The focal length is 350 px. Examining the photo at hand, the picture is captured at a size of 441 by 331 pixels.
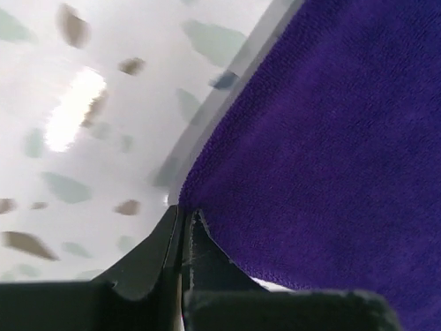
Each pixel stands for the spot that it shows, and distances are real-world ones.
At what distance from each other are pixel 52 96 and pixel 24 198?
0.165ft

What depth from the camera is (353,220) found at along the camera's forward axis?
0.177 metres

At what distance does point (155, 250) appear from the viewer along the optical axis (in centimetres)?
9.4

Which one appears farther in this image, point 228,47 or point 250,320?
point 228,47

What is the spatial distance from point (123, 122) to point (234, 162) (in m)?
0.051

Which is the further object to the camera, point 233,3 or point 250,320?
point 233,3

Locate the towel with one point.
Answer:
(357, 117)

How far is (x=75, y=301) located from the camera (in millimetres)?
32

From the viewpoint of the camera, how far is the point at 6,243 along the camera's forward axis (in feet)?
0.524

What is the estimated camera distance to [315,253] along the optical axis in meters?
0.183

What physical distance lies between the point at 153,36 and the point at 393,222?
14.8cm

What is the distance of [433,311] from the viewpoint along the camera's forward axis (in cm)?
21.2

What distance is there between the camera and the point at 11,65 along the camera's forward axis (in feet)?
0.415

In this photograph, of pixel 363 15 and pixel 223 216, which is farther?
pixel 223 216

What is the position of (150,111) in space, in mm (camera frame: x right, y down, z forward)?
(-29, -22, 142)

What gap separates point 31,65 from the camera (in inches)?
5.03

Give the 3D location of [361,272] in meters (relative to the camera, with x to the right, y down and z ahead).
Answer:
(0.077, 0.058, 0.192)

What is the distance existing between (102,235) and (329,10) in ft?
0.459
